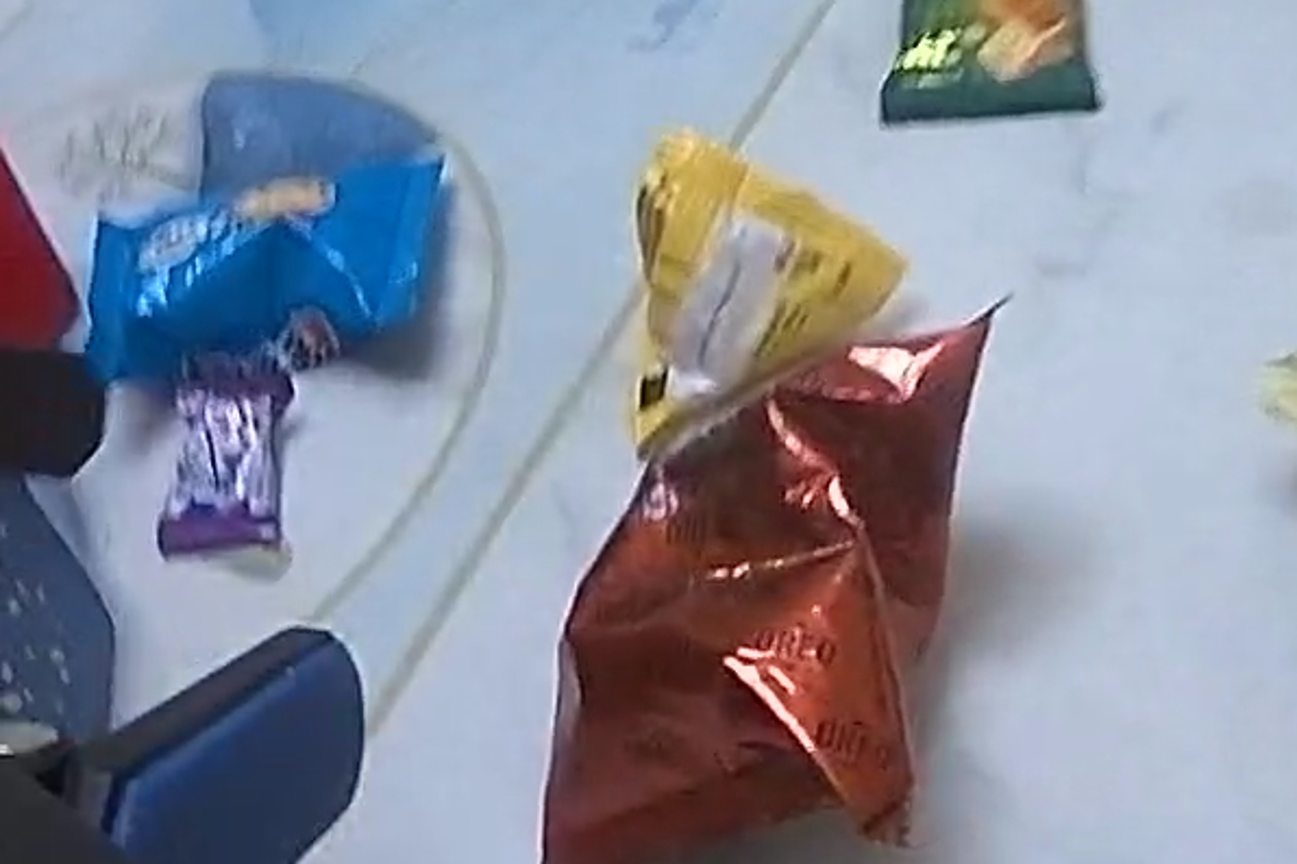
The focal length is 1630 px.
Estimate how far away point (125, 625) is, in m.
0.31
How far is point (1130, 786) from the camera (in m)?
0.26
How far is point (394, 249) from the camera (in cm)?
36.2
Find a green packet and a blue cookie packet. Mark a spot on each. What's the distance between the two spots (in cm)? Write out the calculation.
Green packet: at (989, 18), depth ≈ 41.1 cm
Blue cookie packet: at (312, 264), depth ≈ 35.0 cm
Offset in the image plane ≈ 16.7 cm
Depth offset = 41.1 − 35.0 = 6.1 cm
Straight-line distance = √(offset in the image plane² + depth offset²) = √(16.7² + 6.1²) = 17.8 cm
